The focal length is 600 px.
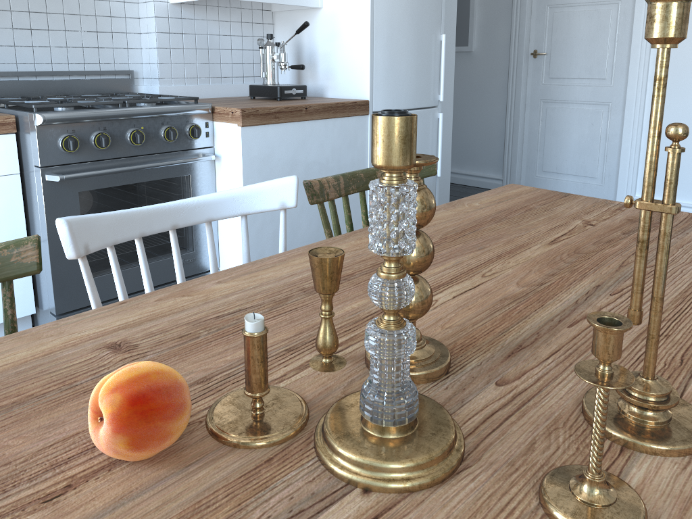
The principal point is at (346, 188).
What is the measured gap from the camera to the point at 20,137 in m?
2.09

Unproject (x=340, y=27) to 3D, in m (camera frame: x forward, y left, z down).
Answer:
(2.97, 0.03, -0.81)

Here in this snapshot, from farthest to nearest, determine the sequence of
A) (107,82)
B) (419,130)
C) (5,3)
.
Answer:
(419,130) → (107,82) → (5,3)

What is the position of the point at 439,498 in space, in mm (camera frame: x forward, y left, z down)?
(484, -76, 252)

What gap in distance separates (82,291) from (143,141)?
23.4 inches

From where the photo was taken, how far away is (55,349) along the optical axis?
725 millimetres

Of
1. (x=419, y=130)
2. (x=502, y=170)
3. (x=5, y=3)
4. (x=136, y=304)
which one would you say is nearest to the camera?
(x=136, y=304)

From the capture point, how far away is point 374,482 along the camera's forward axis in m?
0.49

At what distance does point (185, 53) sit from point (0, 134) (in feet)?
3.54

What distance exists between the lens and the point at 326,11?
9.93ft

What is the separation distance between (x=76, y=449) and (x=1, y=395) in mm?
145

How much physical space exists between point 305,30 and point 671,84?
2575mm

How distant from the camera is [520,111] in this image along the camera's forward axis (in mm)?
4776

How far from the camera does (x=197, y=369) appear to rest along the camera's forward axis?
68 centimetres

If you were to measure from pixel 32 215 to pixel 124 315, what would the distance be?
1.54m

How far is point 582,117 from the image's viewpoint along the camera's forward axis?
453 centimetres

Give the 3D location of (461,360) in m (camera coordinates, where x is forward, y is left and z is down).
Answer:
(0.71, -0.14, 0.20)

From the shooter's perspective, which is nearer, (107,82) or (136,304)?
(136,304)

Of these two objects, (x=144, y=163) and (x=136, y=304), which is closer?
(x=136, y=304)

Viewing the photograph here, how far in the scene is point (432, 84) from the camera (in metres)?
3.26

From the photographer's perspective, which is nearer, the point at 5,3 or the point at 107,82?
the point at 5,3

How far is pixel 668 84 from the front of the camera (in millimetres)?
4039

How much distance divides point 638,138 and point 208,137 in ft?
10.3
